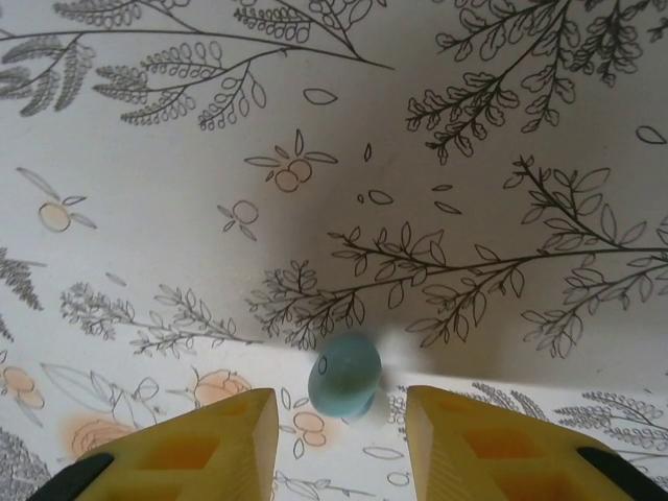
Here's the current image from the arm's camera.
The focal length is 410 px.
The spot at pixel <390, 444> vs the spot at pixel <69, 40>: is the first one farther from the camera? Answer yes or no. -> yes
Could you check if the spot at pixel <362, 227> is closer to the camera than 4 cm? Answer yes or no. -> no
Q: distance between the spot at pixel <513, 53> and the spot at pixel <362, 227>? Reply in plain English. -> About 4.3 cm.
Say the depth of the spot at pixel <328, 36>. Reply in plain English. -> Approximately 7.5 cm.
